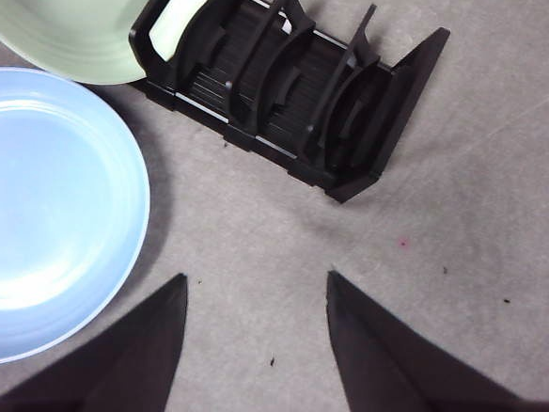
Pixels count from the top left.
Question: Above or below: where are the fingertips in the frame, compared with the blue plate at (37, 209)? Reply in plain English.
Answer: The fingertips appear below the blue plate at (37, 209) in the frame.

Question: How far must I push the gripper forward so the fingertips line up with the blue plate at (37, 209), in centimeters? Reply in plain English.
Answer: Looking down the gripper's axis, the fingertips are behind the blue plate at (37, 209) by 17.6 cm.

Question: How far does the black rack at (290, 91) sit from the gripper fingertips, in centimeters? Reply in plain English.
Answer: The separation between the fingertips and the black rack at (290, 91) measures 24.4 cm.

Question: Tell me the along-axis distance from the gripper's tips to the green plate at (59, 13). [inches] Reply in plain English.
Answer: Along the tool axis, the green plate at (59, 13) sits beyond the tool tip by 7.8 in.

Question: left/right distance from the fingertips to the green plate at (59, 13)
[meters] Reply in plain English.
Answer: The off-center distance of the green plate at (59, 13) from the gripper centerline is 0.130 m to the left.

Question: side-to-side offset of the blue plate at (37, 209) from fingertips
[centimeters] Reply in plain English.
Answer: The left/right gap between the gripper fingers and the blue plate at (37, 209) measures 15.8 cm to the left.

